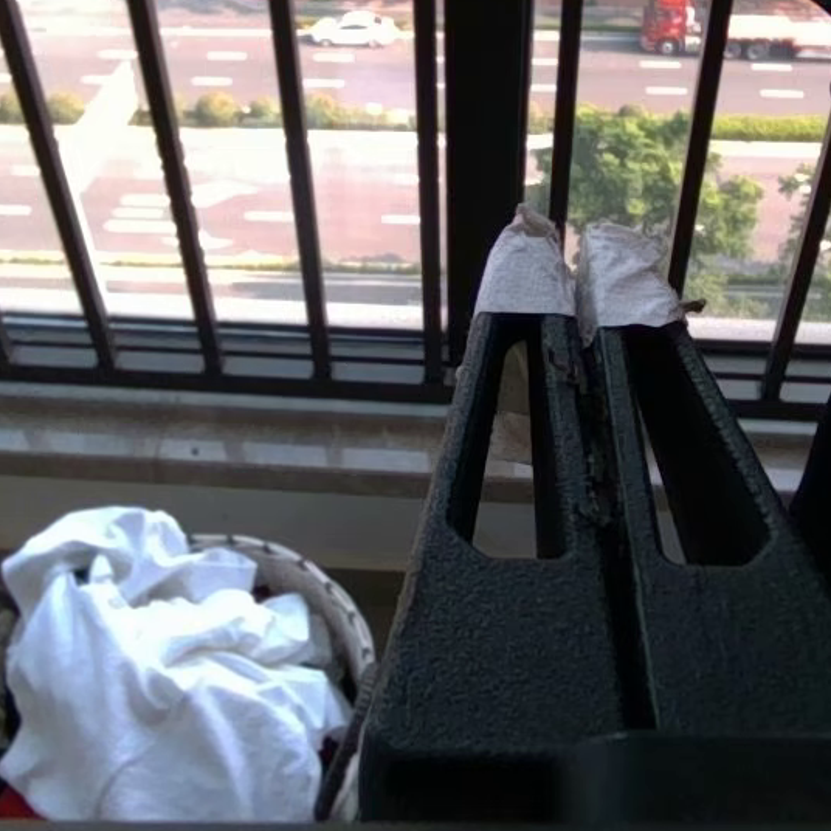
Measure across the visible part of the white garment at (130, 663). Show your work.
Physical size: about 25.4 cm
Opposite edges: (8, 662), (307, 665)
Apparent size = sqrt((307 - 8)^2 + (665 - 662)^2) = 299 px
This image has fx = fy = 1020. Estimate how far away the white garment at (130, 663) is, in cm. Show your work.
Depth = focal length * physical size / apparent size = 1020 * 25.4 / 299 = 86.6 cm
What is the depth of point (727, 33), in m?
0.92
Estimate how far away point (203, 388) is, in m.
1.20
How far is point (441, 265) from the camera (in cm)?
113.0
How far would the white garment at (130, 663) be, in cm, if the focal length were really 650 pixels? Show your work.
Depth = focal length * physical size / apparent size = 650 * 25.4 / 299 = 55.2 cm
